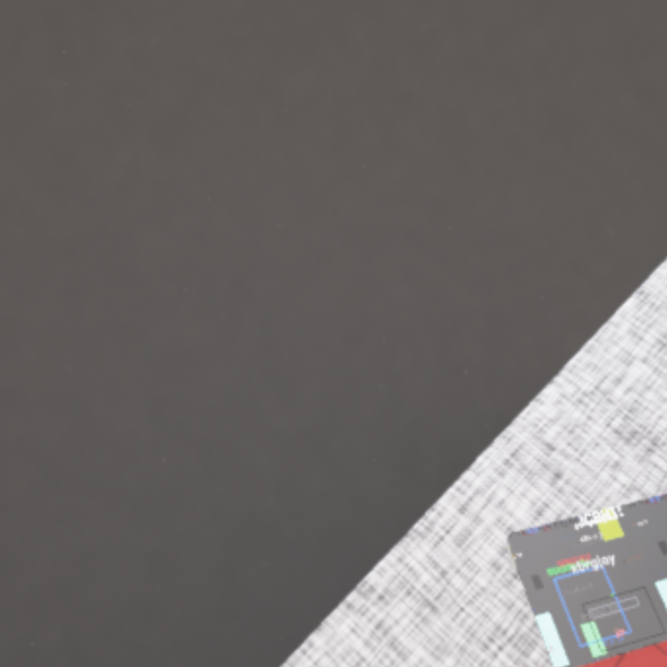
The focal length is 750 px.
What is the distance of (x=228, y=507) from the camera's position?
106.1 cm

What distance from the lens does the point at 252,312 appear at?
1.25m

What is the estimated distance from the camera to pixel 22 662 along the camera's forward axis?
3.096ft

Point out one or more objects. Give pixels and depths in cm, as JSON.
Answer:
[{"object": "card", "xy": [626, 577], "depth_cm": 28.9}]

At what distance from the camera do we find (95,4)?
1.71 meters

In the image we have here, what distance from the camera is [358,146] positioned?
148.4cm

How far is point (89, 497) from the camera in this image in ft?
3.49

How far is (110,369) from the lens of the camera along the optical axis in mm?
1182

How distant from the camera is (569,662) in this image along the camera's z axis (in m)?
0.27
